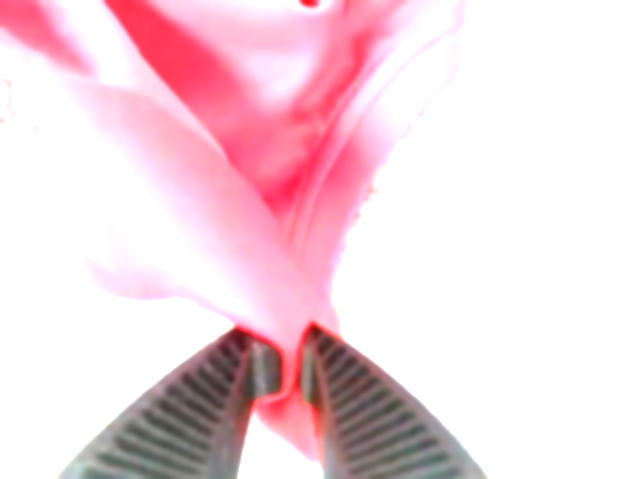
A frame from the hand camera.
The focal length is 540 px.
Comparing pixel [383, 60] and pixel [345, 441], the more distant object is pixel [383, 60].
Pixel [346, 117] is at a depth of 0.21 metres.
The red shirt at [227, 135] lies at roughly 0.20 metres from the camera.
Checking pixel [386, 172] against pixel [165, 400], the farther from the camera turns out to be pixel [386, 172].
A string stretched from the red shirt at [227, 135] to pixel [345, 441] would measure 0.14 metres.
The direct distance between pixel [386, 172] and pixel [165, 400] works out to 0.15 metres.
